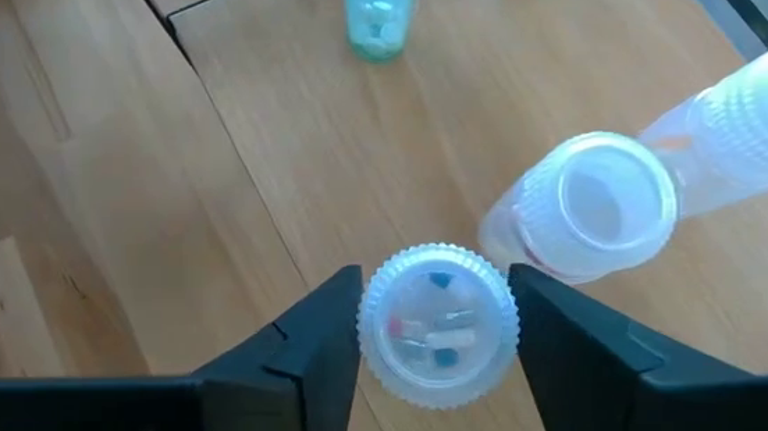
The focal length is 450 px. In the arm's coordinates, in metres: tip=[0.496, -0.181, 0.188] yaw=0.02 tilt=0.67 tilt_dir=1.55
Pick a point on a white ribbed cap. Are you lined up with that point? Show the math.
White ribbed cap: pixel (436, 326)
Going straight down, the gripper lands at: (444, 281)
Error right in the picture ≈ -0.004 m
Error up in the picture ≈ -0.012 m
Picture right, in the arm's axes = (cos(yaw), sin(yaw)) = (cos(0.02), sin(0.02)) = (1.000, 0.020)
Picture up, in the arm's axes = (-sin(yaw), cos(yaw)) = (-0.020, 1.000)
Move = error right × picture right + error up × picture up = -0.004 × (1.000, 0.020) + (-0.012) × (-0.020, 1.000) = (-0.004, -0.012) m
New position = tip + move = (0.496, -0.181) + (-0.004, -0.012) = (0.492, -0.193) m
Distance to move = √((-0.004)² + (-0.012)²) = 0.013 m
Lined up (within 0.02 m)? 0.013 < 0.02, so yes
